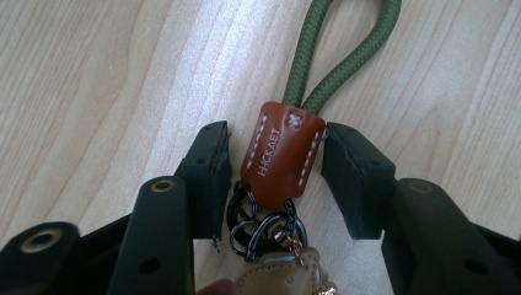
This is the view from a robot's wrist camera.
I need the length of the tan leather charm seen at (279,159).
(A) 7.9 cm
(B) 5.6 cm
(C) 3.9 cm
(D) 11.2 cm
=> (C)
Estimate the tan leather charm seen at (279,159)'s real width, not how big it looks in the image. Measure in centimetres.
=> 2.5 cm
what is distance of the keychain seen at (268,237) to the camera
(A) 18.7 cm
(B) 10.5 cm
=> (B)
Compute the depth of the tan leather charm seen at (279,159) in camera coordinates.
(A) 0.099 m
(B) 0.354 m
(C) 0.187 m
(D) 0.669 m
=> (A)
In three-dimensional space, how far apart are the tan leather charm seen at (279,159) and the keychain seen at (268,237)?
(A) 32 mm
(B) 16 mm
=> (A)
